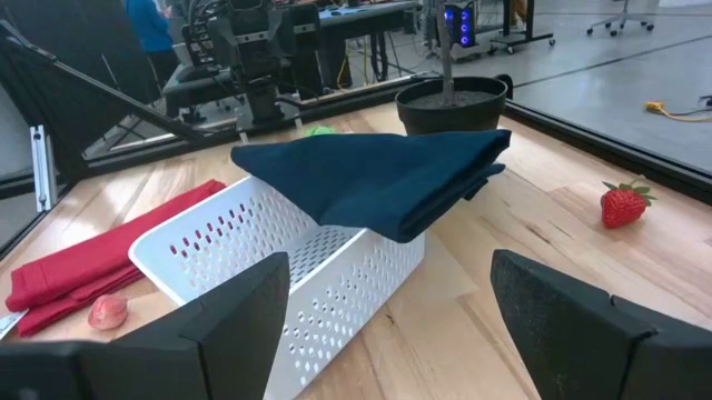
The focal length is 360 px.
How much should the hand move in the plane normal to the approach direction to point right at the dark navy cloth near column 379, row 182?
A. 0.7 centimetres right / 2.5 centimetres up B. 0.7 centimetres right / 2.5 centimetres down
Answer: B.
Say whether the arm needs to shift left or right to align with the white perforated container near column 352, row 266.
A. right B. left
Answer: B.
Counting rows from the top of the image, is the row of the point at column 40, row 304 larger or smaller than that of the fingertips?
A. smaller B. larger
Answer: B.
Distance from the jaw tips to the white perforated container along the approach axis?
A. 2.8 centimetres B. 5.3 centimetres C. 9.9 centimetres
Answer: C.
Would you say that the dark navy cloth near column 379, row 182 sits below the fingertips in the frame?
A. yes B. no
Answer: B.
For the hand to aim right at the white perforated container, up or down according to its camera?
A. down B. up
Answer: A.
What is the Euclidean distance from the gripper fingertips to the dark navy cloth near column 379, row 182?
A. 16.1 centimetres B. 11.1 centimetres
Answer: A.
